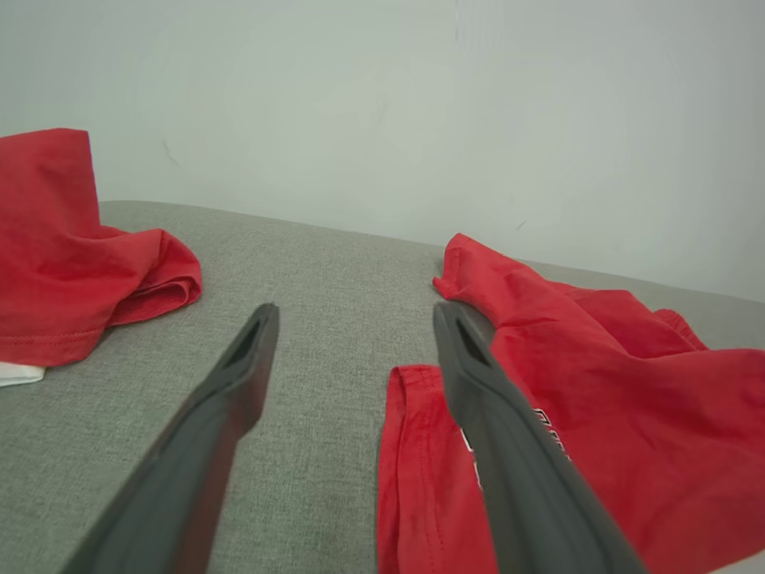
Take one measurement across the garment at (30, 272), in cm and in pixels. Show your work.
True size ≈ 12.8 cm
Edge pixels: (30, 133), (31, 364)
Apparent size = √((31 - 30)² + (364 - 133)²) = 231 px
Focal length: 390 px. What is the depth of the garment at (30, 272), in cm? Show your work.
Distance = focal length · true size / apparent size = 390 · 12.8 / 231 = 21.6 cm
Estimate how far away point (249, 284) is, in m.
0.301
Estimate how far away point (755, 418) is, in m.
0.209
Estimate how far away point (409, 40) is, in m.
0.506
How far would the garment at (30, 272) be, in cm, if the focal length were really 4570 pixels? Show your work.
Distance = focal length · true size / apparent size = 4570 · 12.8 / 231 = 253.2 cm
